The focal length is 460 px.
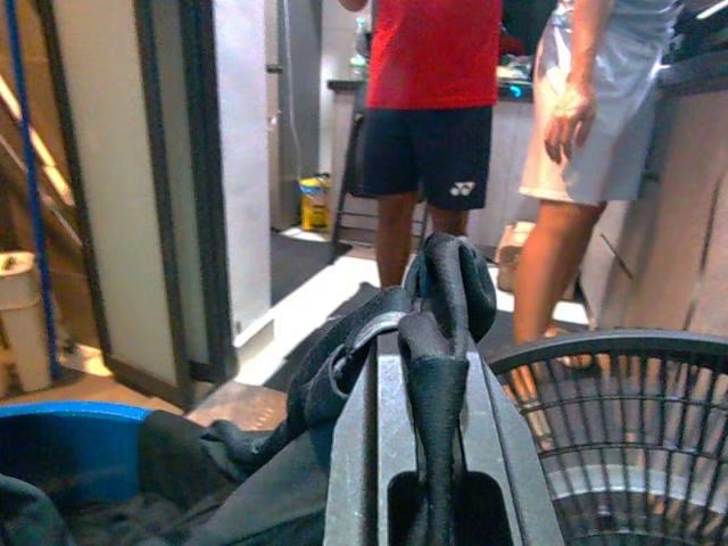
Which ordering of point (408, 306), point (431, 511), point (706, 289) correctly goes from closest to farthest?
1. point (431, 511)
2. point (408, 306)
3. point (706, 289)

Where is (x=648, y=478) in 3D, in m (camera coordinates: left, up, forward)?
(-0.170, -0.125, 0.273)

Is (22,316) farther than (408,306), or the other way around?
(22,316)

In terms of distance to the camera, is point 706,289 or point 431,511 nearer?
point 431,511

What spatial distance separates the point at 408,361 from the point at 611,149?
110.8 centimetres

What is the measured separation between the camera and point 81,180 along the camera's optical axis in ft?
3.366

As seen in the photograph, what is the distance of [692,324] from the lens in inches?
30.66

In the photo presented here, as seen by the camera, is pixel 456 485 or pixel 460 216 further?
pixel 460 216

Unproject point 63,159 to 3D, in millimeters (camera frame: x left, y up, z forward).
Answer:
(743, 269, 1126)

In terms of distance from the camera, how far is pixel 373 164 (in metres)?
1.198

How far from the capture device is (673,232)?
0.915 metres

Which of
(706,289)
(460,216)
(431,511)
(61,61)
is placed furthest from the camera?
(460,216)

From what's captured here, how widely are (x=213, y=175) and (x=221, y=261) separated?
198 mm

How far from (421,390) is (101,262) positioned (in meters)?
1.173

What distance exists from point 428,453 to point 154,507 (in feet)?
0.870

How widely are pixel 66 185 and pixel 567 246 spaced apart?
1.235 meters

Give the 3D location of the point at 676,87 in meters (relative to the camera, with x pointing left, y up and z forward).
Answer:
(-0.691, 0.403, 1.012)

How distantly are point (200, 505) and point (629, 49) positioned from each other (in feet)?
3.686

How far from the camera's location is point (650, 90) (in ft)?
3.312

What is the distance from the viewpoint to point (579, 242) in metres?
1.093

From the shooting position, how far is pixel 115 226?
101.4cm

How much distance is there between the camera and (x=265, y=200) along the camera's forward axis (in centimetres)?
122.4

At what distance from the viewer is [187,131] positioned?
3.205 feet
